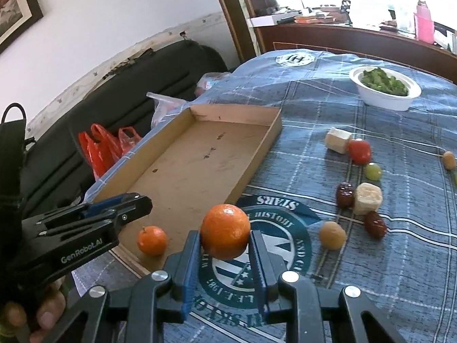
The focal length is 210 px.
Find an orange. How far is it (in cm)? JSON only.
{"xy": [226, 227], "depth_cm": 11.1}
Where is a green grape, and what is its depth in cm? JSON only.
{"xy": [372, 171], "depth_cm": 20.3}
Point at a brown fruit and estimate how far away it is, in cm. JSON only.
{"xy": [332, 236], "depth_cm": 16.6}
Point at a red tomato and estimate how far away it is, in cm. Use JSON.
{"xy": [358, 148], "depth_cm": 21.8}
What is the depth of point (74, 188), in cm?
94.1
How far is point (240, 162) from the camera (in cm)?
29.4
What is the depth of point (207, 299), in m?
0.178
